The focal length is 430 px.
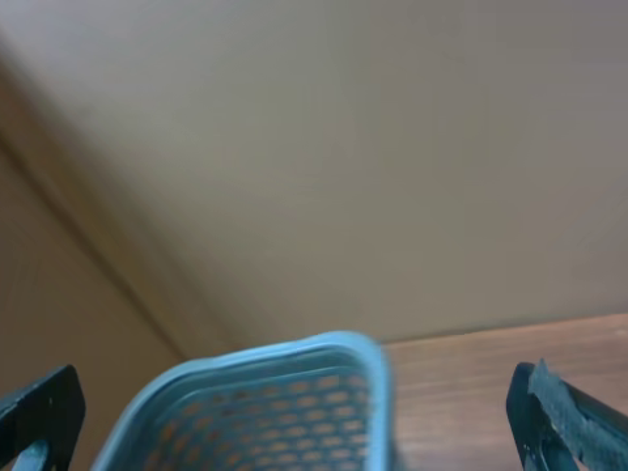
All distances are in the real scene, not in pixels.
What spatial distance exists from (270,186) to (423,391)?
397 millimetres

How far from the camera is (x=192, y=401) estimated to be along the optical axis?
1.613 feet

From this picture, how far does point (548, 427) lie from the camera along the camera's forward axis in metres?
0.082

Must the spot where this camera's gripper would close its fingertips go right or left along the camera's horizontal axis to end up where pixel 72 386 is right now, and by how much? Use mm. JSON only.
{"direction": "left", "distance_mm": 48}

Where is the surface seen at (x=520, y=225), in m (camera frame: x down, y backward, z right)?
(-0.014, -0.594, 0.284)

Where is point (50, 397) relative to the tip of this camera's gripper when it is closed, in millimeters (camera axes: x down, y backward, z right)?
(-2, 14, -47)

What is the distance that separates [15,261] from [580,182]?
732mm

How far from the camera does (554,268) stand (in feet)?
2.039

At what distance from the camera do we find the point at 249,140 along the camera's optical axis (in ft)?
1.969

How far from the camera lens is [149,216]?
71.5 cm

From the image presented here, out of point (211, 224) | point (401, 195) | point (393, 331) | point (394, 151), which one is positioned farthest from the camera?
point (393, 331)

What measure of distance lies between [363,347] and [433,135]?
0.295 meters

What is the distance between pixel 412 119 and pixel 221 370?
0.380m

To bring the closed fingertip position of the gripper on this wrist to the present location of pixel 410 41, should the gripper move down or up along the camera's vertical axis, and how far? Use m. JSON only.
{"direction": "up", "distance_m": 0.256}

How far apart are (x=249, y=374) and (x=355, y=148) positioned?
0.319m

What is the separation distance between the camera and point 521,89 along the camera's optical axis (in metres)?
0.494

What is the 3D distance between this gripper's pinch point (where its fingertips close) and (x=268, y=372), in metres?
0.376

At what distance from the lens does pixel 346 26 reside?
1.614ft

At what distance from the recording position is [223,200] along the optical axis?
670 millimetres

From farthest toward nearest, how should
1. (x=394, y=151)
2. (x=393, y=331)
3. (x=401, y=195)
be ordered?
(x=393, y=331) → (x=401, y=195) → (x=394, y=151)

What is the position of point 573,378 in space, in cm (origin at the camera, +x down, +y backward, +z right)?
(19.3, -57.9, 34.9)

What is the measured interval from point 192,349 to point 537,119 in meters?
0.649

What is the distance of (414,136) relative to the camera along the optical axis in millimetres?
550

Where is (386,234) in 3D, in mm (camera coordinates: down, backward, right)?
(-1, -648, 109)

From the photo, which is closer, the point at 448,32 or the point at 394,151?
the point at 448,32

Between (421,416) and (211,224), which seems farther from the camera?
(211,224)

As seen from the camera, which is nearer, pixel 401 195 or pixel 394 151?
pixel 394 151
